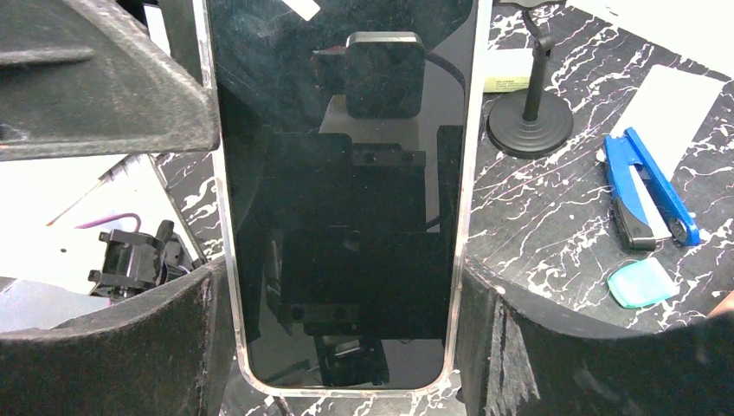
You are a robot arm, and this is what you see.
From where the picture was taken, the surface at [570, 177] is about 48.1 cm away.
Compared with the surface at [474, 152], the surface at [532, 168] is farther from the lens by 39.5 cm.
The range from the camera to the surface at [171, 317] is 8.3 cm.
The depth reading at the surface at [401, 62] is 9.6 cm.
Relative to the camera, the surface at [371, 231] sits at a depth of 11.1 cm.
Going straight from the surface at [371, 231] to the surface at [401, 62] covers 4.7 cm.
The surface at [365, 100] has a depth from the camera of 9.9 cm.
